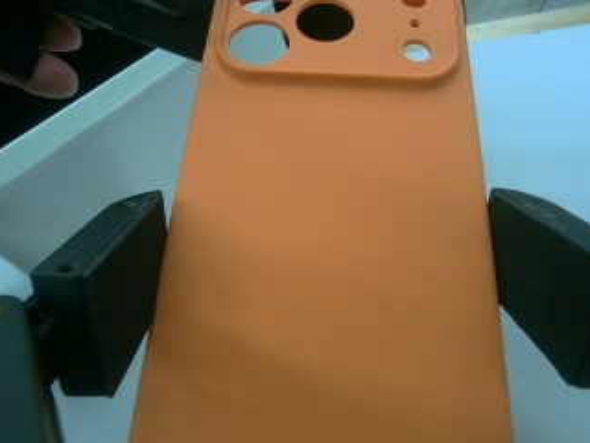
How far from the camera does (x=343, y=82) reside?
4.05 inches

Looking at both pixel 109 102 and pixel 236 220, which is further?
pixel 109 102

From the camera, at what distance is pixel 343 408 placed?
0.08 m

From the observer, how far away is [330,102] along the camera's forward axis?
0.10m

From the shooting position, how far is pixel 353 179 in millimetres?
95

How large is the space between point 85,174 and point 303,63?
179mm

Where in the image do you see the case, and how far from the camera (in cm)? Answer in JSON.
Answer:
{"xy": [321, 229], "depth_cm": 9.1}

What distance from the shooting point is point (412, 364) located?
3.21 inches

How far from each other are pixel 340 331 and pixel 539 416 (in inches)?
3.35

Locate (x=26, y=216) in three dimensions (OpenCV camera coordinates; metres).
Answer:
(-0.143, -0.002, 0.213)

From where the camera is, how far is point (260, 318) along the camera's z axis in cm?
8.5

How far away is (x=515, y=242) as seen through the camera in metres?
0.08

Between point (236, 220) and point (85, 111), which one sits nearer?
point (236, 220)

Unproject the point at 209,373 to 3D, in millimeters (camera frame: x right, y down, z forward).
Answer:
(-18, 31, 82)

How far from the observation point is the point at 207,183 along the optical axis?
96 millimetres

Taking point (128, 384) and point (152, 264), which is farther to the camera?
point (128, 384)

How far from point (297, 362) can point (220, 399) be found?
0.02 m
